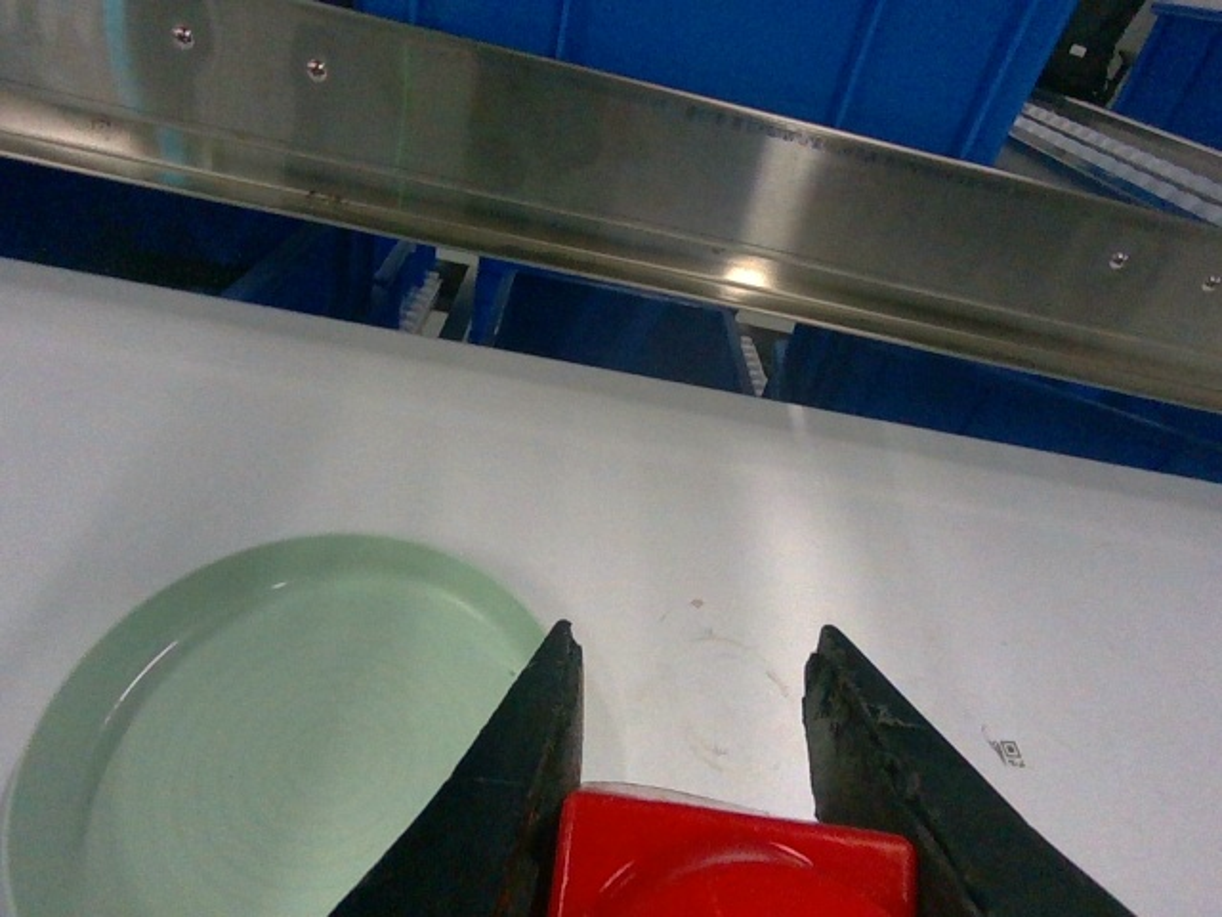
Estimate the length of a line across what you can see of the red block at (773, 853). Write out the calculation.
Actual size ≈ 3.3 cm
Opposite edges: (556, 853), (915, 853)
Size in pixels = 915 − 556 = 359 px
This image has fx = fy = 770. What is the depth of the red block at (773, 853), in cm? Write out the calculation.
Distance from the camera = focal length × actual size ÷ size in pixels = 770 × 3.3 ÷ 359 = 7.1 cm
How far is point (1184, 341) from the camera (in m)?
0.425
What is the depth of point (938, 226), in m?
0.380
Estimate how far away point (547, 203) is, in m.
0.376
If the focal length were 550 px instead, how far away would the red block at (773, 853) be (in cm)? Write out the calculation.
Distance from the camera = focal length × actual size ÷ size in pixels = 550 × 3.3 ÷ 359 = 5.1 cm
